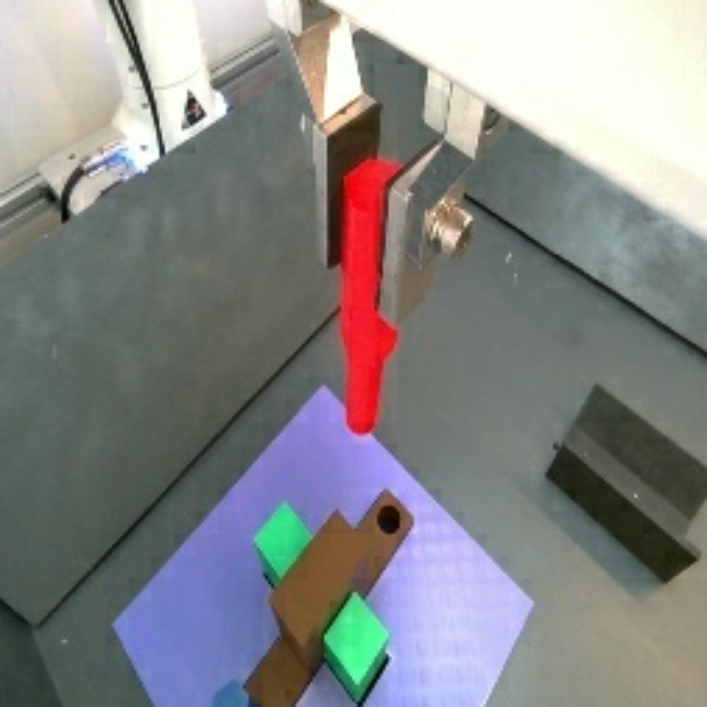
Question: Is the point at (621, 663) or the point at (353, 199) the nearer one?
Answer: The point at (353, 199)

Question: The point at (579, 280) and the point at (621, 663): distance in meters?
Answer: 0.349 m

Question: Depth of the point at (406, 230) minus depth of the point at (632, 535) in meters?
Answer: -0.269 m

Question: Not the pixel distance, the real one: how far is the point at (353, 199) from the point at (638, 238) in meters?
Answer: 0.540 m

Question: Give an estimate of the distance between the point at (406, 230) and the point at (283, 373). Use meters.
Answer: 0.393 m

